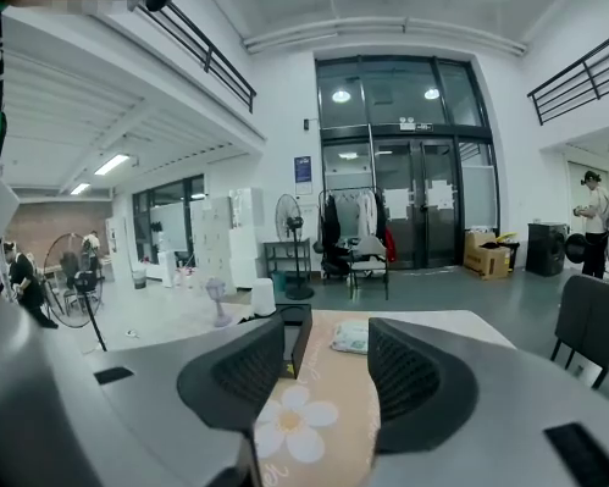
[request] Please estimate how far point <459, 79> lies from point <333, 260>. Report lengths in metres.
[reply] Roughly 4.95 m.
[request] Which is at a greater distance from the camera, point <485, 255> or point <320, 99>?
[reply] Point <320, 99>.
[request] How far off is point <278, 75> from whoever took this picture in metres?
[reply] Roughly 2.93 m.
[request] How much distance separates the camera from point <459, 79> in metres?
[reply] Roughly 2.37 m.
